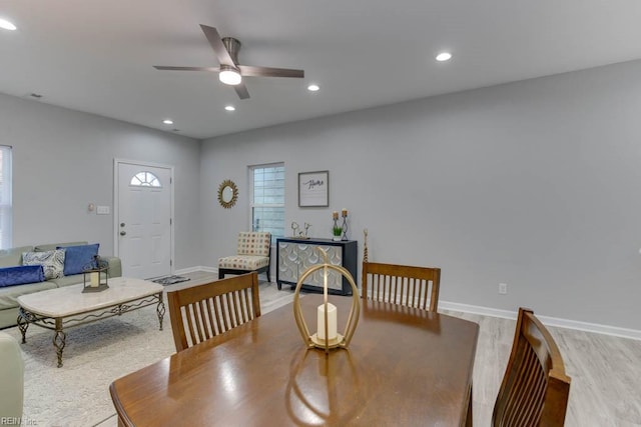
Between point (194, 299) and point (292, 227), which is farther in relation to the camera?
point (292, 227)

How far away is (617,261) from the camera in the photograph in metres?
3.03

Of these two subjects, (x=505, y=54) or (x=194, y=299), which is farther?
(x=505, y=54)

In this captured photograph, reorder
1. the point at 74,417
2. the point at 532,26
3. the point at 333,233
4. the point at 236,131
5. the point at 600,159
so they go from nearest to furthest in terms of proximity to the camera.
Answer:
the point at 74,417
the point at 532,26
the point at 600,159
the point at 333,233
the point at 236,131

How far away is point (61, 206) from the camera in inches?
170

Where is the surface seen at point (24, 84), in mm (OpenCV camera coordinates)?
(-3371, -1471, 3521)

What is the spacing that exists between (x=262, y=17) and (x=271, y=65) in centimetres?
80

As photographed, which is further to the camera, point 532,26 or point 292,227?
point 292,227

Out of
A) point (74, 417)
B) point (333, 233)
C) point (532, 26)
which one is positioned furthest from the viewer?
point (333, 233)

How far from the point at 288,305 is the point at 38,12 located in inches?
110

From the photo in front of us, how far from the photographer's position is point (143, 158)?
17.2 ft

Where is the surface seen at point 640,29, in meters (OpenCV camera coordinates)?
(2.55, -1.47, 2.46)

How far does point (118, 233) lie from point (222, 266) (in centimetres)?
177

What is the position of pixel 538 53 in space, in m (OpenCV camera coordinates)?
(1.99, -1.47, 2.83)

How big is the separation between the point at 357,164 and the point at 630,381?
340 centimetres

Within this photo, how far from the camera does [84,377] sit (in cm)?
227

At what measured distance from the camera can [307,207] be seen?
494 cm

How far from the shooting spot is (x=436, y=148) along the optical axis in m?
3.90

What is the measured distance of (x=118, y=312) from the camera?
2879 mm

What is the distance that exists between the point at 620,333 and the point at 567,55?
270 centimetres

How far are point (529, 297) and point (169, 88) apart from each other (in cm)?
471

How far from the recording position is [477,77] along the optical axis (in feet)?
10.9

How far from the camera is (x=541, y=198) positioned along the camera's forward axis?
10.9 ft
